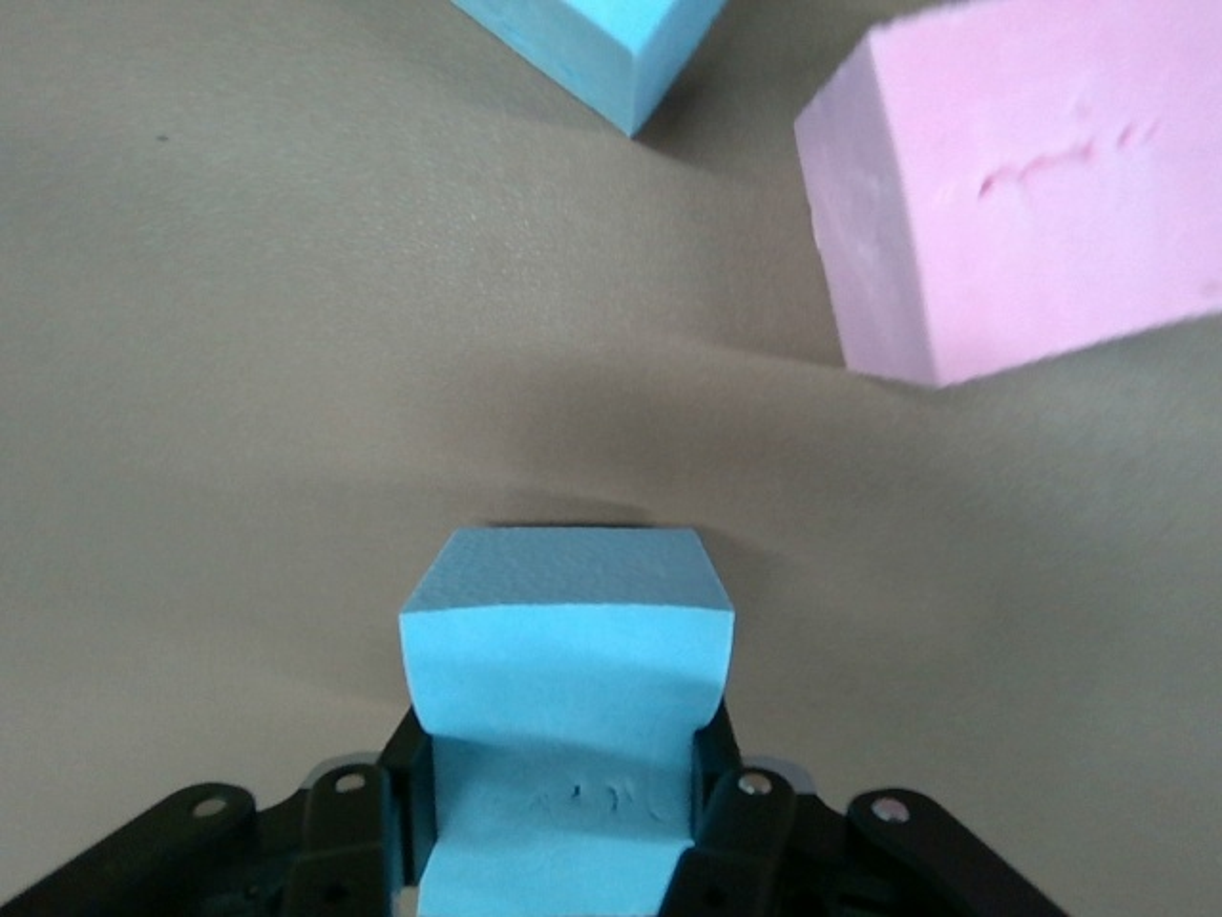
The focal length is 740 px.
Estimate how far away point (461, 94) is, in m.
0.182
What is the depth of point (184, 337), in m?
0.194
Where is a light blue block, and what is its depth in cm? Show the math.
Position in the image: (566, 650)
Edges: (422, 722), (705, 722)
Size in the image = 705 - 422 = 283 px
Real size ≈ 5.1 cm
Depth = focal length × real size / size in the image = 740 × 5.1 / 283 = 13.3 cm
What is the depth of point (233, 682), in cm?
21.2
